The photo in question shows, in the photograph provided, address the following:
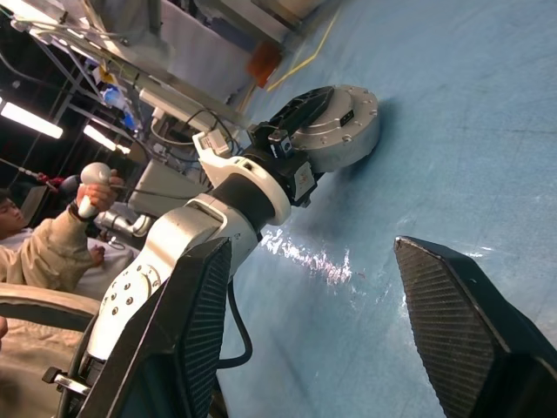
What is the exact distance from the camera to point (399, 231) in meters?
0.205

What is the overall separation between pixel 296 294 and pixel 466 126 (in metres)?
0.164

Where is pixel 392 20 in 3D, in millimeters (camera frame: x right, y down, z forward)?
(123, -199, 360)

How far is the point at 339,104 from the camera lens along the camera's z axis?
0.262 m

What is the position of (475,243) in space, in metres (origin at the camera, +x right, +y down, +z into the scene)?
(0.091, 0.015, 0.156)

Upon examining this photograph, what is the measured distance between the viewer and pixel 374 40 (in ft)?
1.244

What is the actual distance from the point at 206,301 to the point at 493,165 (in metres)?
0.158

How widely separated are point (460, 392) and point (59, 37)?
0.925 meters

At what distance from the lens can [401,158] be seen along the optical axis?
0.234m

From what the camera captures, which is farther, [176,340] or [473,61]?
[473,61]

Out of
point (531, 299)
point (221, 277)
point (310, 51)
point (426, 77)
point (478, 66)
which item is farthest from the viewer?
point (310, 51)

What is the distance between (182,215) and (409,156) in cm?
15.4

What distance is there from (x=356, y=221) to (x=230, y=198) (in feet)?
0.296

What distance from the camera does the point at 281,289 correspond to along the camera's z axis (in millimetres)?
296

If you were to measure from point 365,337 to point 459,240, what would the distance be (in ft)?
0.227

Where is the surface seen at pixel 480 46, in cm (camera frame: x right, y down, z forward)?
(13.2, -10.5, 21.9)

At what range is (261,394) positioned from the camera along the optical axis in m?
0.246

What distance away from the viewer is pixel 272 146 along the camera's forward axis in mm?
245

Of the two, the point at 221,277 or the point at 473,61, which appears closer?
the point at 221,277

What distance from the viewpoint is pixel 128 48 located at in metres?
0.748

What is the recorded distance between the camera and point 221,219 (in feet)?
0.733

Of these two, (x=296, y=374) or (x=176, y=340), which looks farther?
(x=296, y=374)

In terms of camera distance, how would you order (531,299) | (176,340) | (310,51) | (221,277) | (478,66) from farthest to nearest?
(310,51), (478,66), (531,299), (221,277), (176,340)
